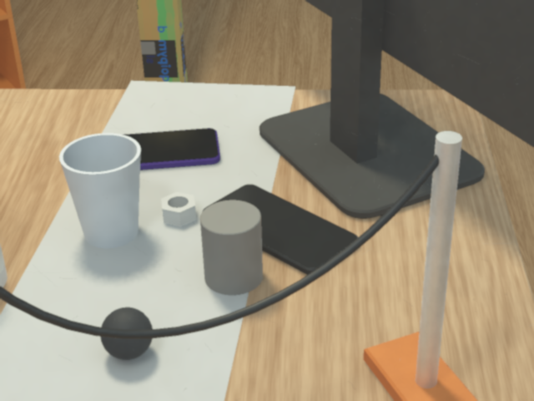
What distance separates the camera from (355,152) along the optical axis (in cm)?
97.5

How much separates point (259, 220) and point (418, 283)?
0.153m

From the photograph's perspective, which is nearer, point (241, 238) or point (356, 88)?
point (241, 238)

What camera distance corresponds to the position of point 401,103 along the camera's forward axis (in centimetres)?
111.2

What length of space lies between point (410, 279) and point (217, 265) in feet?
0.566

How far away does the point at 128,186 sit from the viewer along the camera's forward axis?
84.7 cm

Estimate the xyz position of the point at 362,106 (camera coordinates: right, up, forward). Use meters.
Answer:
(0.096, 0.095, 0.944)

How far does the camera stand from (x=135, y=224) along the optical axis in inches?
34.84

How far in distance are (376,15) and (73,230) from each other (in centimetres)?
35.9

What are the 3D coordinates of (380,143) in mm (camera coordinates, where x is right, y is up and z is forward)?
(122, 62, 1013)

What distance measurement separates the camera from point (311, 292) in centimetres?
81.8

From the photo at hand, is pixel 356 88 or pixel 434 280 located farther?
pixel 356 88

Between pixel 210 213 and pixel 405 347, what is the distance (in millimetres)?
202

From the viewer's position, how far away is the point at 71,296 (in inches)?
32.33

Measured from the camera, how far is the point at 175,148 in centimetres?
101.8

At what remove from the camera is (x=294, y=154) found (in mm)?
998

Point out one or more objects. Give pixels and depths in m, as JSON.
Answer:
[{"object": "ball", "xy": [126, 322], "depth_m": 0.730}, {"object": "cup", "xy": [104, 190], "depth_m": 0.836}]

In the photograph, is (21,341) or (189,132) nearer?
(21,341)
